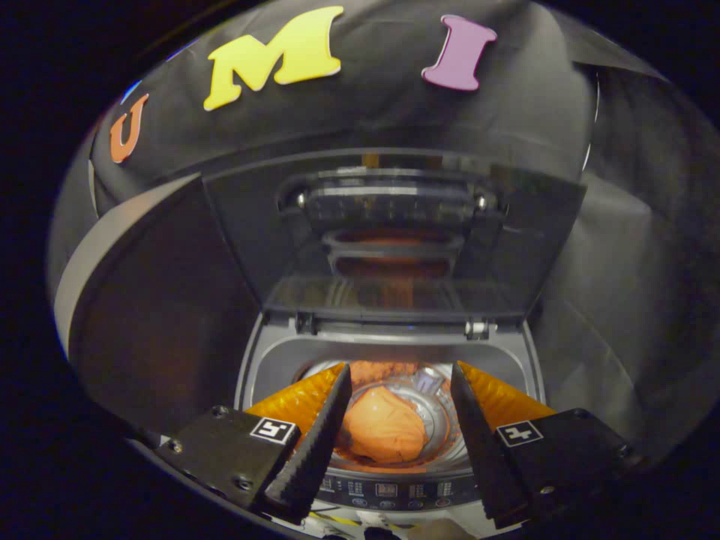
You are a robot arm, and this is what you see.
In this image, which is closer: the grey top-loading washing machine at (275, 359) or the dark translucent lid at (394, 232)?
dark translucent lid

please estimate depth for pixel (403, 327)
(Unit: mm) Leave out the unit.
324

Guess how far pixel (490, 303) is from the lens. (Unit: mm) Leave out the unit.
268

Need the farther of pixel (443, 211) and pixel (551, 126) from the camera.
pixel (551, 126)

Compute the norm of the vector from the dark translucent lid at (394, 232) to pixel (443, 211). (Unit: mm) Leave out the unit.
49

Is the separation between pixel (563, 337) and the camera under 800 mm?
yes

Measure pixel (403, 327) to the grey top-loading washing machine at (275, 359), straight line. (Unit: mm) Leave out the unit.
191

